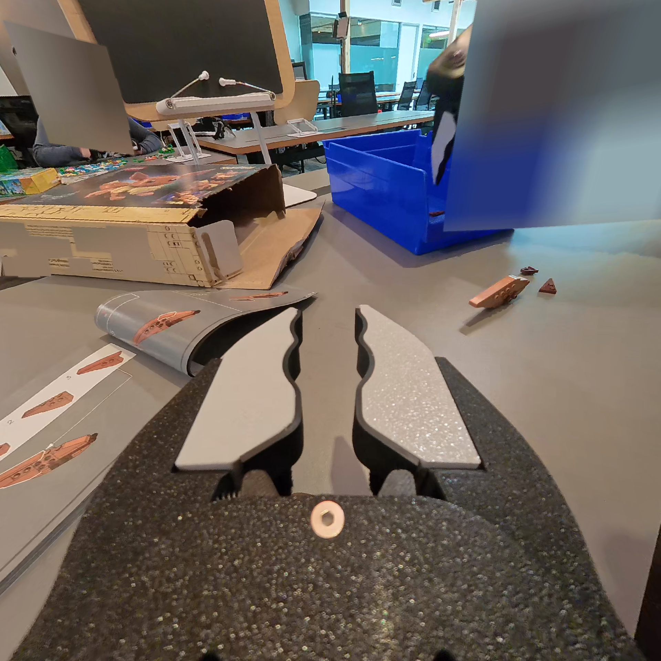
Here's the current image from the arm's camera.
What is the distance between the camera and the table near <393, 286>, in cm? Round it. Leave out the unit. 32
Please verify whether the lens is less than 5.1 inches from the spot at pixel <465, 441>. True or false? True
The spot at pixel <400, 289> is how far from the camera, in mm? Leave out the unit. 311
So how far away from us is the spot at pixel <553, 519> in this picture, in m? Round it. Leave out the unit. 0.05
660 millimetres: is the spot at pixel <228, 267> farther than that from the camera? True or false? False
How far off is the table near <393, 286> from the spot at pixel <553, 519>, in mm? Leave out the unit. 279
